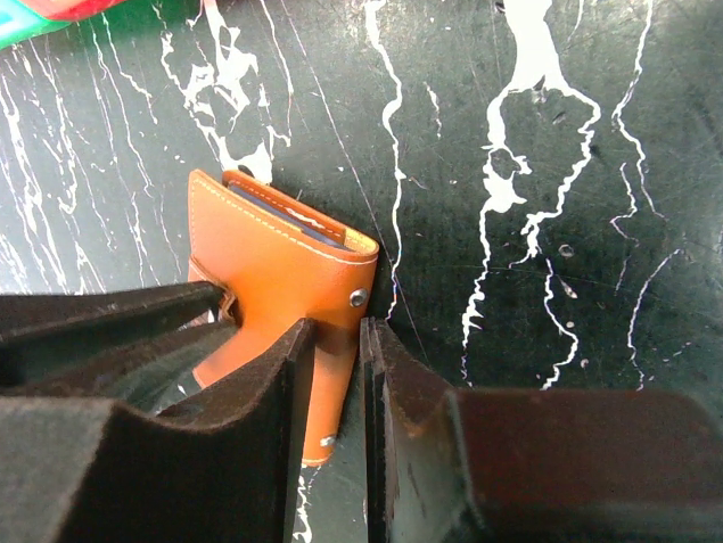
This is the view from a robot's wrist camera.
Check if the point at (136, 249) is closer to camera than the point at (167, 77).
No.

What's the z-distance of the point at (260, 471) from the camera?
I'd estimate 6.4 centimeters.

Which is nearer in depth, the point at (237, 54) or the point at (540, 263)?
It looks like the point at (540, 263) is nearer.

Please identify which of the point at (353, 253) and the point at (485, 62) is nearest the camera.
The point at (485, 62) is nearer.

